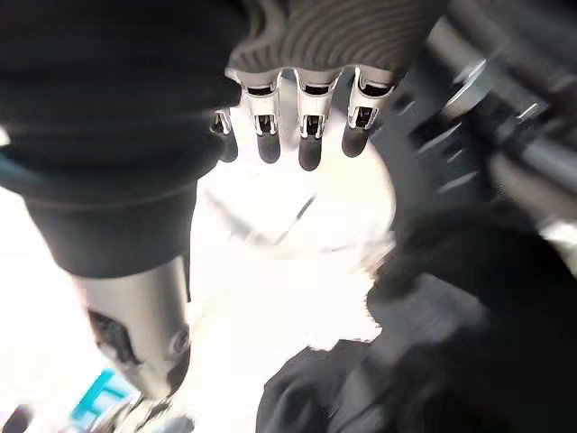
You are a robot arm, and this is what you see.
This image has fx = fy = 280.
Measured from the camera, the spot at pixel (492,334) is 14 cm away.
The direct distance between the spot at pixel (17,85) and the spot at pixel (490,46) works out to 20 cm.
The depth of the spot at pixel (490,46) is 15 cm.
Comparing how far the spot at pixel (514,76) and the spot at pixel (26,32) are from the camera, the farther is the spot at pixel (514,76).
The distance between the camera and the spot at pixel (567,306) comes out to 14 cm.
Depth-wise, of the spot at pixel (17,85) and the spot at pixel (535,331), the nearer is the spot at pixel (17,85).
